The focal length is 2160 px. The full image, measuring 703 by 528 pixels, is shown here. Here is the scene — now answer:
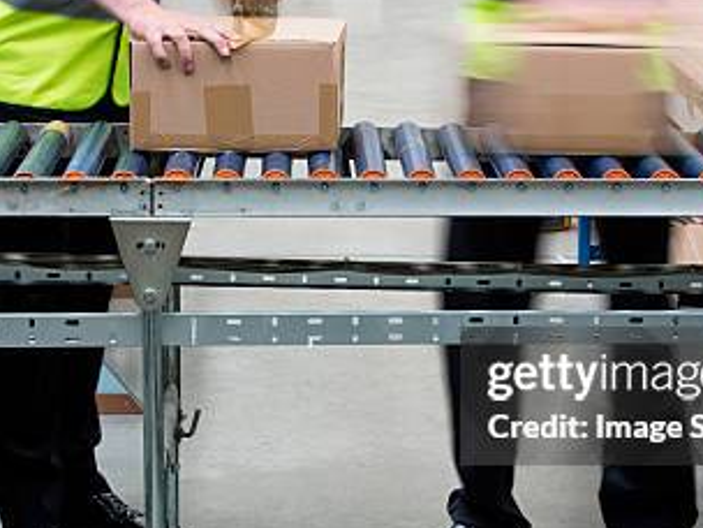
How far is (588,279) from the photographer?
12.6 feet

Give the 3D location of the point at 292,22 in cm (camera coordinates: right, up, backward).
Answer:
(-10, 42, -374)

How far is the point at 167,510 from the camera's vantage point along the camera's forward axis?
3974 mm

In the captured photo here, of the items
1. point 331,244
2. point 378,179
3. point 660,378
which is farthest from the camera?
point 331,244

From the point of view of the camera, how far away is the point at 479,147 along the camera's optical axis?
3644 mm

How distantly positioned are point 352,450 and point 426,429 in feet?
0.74

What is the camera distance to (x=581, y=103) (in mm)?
3457

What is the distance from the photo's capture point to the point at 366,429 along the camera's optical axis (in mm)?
5041

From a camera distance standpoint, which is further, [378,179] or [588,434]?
[588,434]

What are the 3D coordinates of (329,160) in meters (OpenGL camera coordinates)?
(-0.04, 0.17, -3.57)

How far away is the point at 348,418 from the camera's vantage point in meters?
5.14

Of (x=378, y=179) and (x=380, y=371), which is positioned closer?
(x=378, y=179)

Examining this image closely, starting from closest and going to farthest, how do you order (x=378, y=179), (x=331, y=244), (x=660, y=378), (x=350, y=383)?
(x=378, y=179) < (x=660, y=378) < (x=350, y=383) < (x=331, y=244)

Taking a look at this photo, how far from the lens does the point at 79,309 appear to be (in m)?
3.99

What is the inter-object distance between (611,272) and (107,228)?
3.01 ft

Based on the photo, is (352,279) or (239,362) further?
(239,362)

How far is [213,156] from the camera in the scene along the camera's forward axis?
11.9ft

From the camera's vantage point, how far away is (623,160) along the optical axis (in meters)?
3.55

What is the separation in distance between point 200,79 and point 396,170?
55 cm

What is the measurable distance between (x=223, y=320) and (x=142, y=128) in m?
0.38

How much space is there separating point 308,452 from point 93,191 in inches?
64.4

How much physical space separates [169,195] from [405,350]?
2415 mm

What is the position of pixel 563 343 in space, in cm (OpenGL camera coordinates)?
(37, -14, -374)
